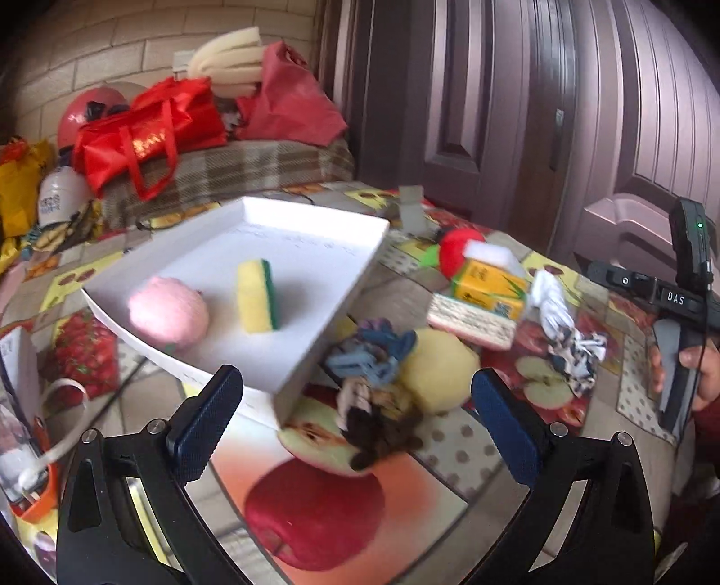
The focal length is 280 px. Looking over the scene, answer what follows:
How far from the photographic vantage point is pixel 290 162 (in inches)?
26.87

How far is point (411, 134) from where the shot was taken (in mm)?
837

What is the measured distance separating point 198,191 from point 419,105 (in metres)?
0.74

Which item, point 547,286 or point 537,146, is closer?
point 547,286

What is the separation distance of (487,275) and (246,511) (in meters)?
0.27

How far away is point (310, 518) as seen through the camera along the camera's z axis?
10.9cm

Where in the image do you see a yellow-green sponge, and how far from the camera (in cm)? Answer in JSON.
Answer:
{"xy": [256, 297], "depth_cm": 20.0}

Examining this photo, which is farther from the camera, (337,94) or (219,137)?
(337,94)

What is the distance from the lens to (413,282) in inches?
12.69

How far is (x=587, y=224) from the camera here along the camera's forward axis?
19.82 inches

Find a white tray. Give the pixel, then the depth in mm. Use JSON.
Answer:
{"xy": [315, 234], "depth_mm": 391}

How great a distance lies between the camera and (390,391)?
16.1 cm

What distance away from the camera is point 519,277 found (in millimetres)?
249

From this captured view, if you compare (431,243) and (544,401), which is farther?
(431,243)

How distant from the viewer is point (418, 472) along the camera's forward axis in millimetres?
137

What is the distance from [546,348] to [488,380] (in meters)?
0.20

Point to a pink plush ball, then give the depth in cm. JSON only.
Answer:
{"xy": [168, 312], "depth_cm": 17.0}

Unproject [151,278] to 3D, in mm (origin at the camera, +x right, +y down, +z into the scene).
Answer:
(-245, -20, 266)

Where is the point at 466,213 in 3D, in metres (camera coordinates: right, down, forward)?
(0.343, -0.252, 0.793)

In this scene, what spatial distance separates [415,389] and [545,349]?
16.9 cm

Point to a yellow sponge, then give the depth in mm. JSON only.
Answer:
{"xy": [438, 376], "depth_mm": 170}
